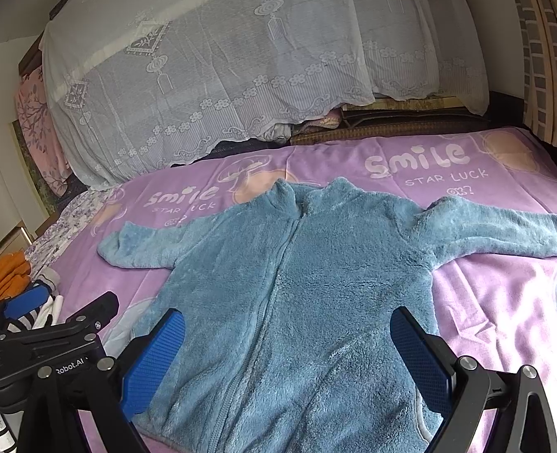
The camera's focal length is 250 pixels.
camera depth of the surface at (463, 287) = 22.5 cm.
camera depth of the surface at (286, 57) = 66.3 cm.
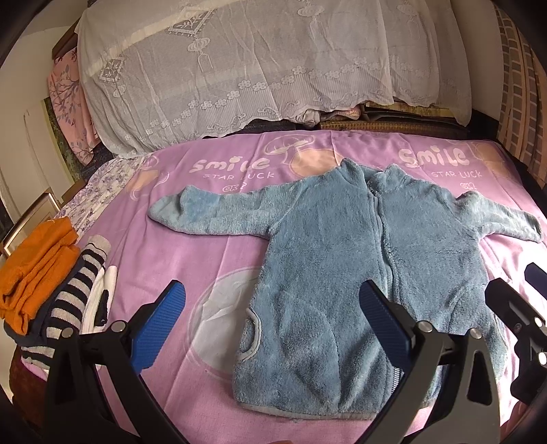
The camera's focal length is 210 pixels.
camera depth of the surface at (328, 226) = 31.0 cm.
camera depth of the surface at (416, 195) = 33.6 cm.
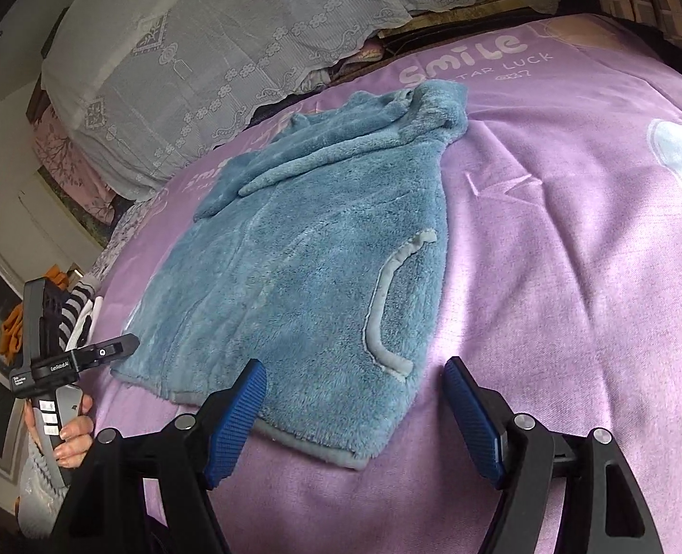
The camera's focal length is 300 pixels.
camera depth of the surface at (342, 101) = 50.9 cm.
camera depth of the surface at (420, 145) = 20.6 cm.
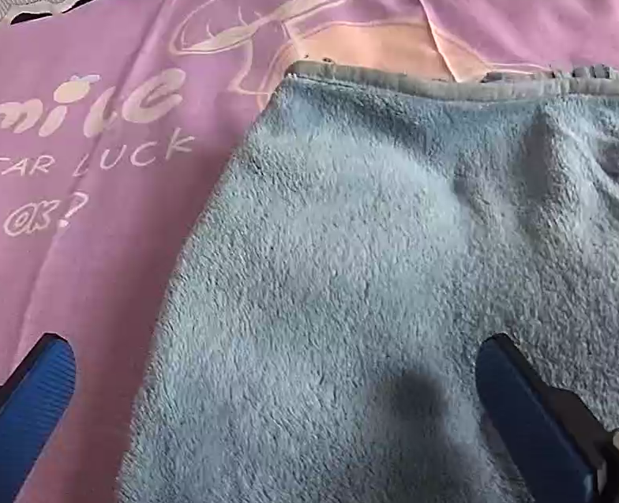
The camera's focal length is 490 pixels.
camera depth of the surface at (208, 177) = 25.2 cm.
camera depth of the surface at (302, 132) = 18.9 cm.
